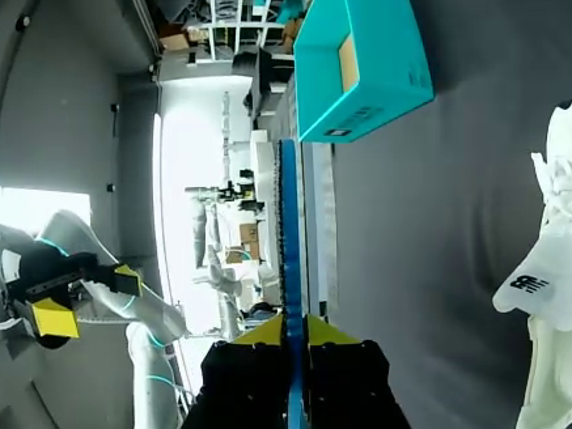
| camera depth of pixel x=267, y=21 | 3.35 meters |
| Distance (pixel x=67, y=183, pixel x=145, y=179) | 1.67 meters |
| pixel x=267, y=21 to pixel x=109, y=20 straight line | 2.36 meters |
